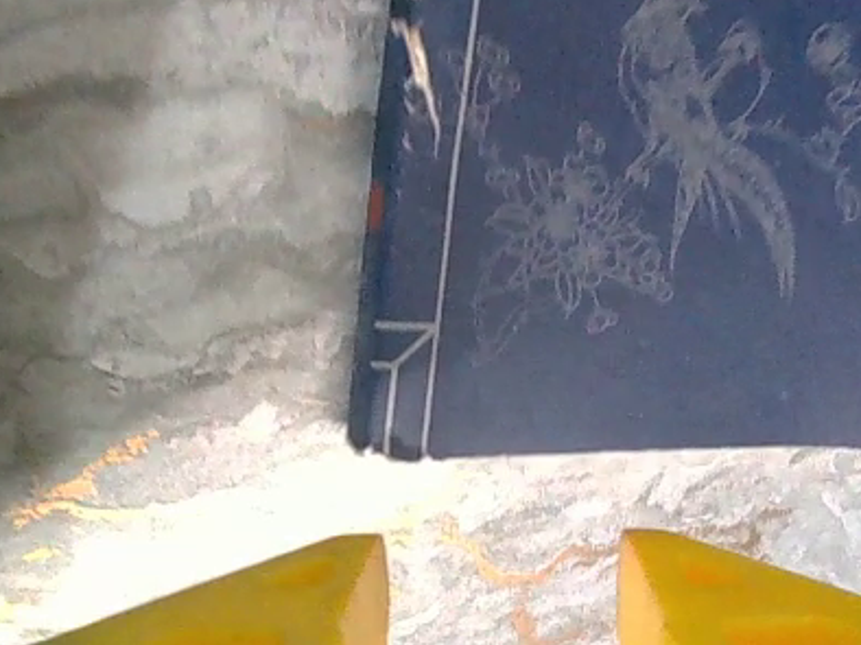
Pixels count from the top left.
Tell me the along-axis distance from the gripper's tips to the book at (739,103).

About 0.059m

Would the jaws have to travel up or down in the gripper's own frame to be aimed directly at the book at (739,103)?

Up

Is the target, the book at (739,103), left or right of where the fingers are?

Right

